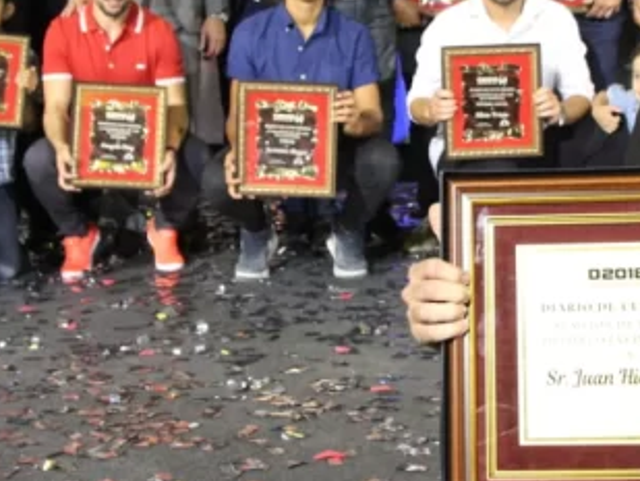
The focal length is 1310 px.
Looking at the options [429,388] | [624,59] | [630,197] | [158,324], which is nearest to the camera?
[630,197]

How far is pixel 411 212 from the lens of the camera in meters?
6.46

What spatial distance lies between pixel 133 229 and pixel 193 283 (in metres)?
1.09

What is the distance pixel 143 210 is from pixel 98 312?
1225 mm

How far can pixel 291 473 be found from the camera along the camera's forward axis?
110 inches

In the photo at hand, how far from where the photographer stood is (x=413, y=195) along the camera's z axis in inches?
286

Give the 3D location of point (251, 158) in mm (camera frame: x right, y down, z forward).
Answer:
(-259, -313, 5009)

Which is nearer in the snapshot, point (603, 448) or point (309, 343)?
point (603, 448)

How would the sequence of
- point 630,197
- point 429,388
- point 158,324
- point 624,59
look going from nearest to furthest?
point 630,197, point 429,388, point 158,324, point 624,59

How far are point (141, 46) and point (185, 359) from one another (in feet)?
6.31

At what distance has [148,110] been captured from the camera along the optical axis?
5223 mm

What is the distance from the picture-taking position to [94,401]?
135 inches

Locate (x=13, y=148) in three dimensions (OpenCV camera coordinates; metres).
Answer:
(-1.25, -0.38, 5.44)

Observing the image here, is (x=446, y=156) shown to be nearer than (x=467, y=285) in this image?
No

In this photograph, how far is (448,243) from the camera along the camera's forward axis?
168cm

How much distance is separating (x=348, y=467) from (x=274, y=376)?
2.67ft

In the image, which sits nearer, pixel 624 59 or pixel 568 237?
pixel 568 237

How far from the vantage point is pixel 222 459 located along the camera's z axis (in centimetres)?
291

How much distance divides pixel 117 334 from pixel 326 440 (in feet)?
4.44

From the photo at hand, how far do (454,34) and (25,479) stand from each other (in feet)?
9.05

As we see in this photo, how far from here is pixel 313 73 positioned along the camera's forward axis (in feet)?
16.9

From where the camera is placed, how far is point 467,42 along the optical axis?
4978 millimetres

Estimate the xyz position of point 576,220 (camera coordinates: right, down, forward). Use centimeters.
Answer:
(32, -2, 163)
